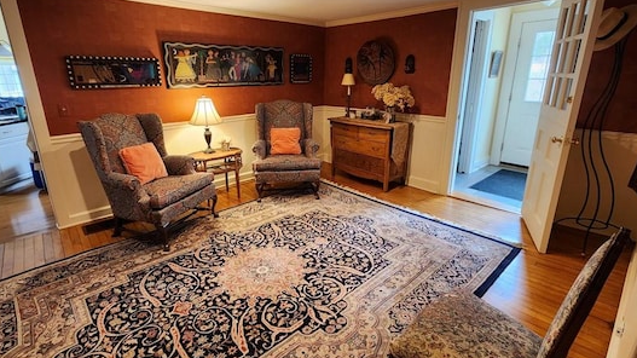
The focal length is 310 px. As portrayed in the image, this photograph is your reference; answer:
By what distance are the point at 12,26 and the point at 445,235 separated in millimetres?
4001

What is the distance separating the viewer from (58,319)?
1.88m

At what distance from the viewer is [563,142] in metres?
2.27

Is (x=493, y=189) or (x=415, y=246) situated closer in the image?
(x=415, y=246)

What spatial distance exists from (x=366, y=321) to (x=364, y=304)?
14 centimetres

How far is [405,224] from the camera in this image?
3.04 meters

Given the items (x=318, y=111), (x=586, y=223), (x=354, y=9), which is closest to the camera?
(x=586, y=223)

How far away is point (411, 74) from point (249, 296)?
3.16m

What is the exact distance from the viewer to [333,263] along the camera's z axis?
2.44m

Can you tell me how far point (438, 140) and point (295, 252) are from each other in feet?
7.47

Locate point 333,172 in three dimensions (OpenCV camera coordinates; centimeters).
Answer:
(20, -10, 431)

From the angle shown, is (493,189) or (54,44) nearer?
(54,44)

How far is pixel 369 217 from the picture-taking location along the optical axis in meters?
3.18

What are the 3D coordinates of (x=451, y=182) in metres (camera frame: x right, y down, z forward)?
(1.61, 0.03, 3.76)

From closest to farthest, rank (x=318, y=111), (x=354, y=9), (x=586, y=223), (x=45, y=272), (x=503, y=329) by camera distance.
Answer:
1. (x=503, y=329)
2. (x=45, y=272)
3. (x=586, y=223)
4. (x=354, y=9)
5. (x=318, y=111)

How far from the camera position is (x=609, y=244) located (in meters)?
0.91

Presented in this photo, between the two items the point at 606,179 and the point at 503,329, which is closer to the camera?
the point at 503,329

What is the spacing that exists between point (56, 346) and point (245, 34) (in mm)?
3497

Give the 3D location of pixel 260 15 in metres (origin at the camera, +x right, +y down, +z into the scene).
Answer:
(-0.74, -2.11, 3.89)

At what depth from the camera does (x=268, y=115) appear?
13.1ft

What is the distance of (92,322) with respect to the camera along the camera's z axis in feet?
6.13

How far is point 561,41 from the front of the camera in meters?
2.50

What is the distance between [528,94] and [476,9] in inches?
76.3
